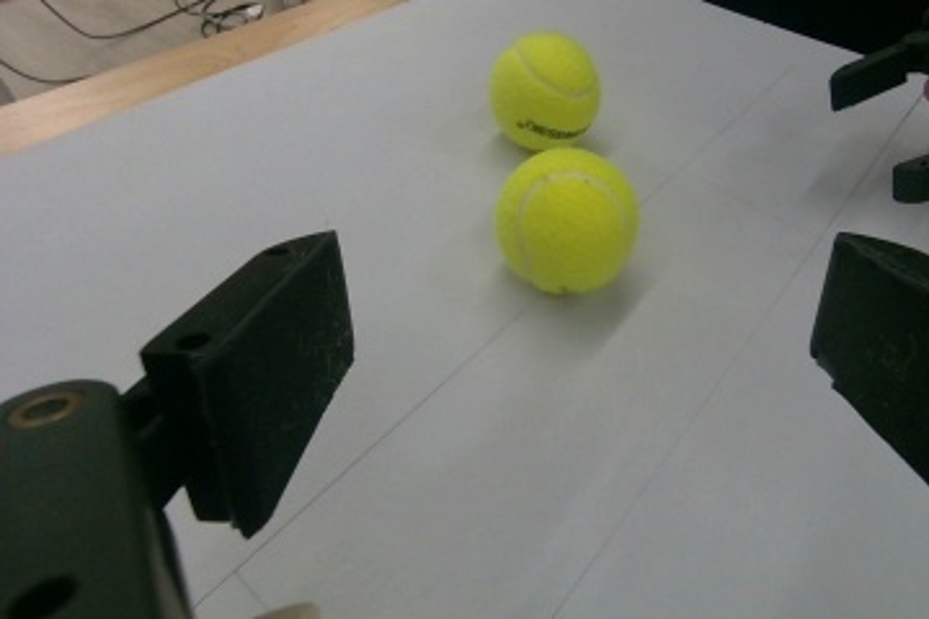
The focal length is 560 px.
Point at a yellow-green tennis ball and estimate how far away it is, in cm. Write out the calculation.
Pixel: (545, 81)
Edge pixels: (491, 91), (599, 91)
Size in the image = 599 − 491 = 108 px
Actual size ≈ 6.2 cm
Depth = focal length × actual size ÷ size in the image = 560 × 6.2 ÷ 108 = 32.1 cm
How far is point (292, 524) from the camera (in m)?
0.19
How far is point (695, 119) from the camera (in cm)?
38.7
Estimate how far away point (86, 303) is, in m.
0.25
